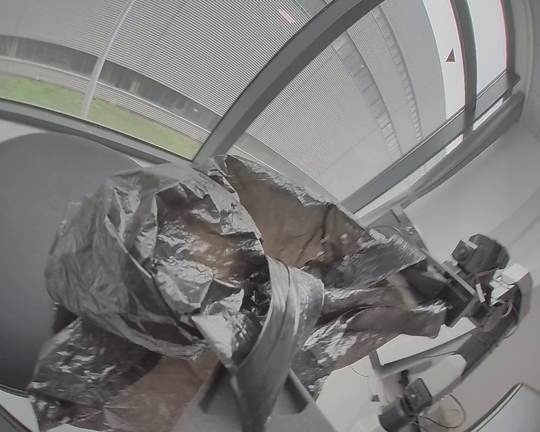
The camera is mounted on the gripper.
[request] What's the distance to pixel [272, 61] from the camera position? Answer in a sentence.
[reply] From the lens, pixel [272, 61] is about 722 mm away.
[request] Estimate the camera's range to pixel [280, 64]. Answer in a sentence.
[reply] Relative to the camera, pixel [280, 64] sits at a depth of 711 mm.
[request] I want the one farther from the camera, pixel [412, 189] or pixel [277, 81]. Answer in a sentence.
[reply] Of pixel [412, 189] and pixel [277, 81], the one farther from the camera is pixel [412, 189].
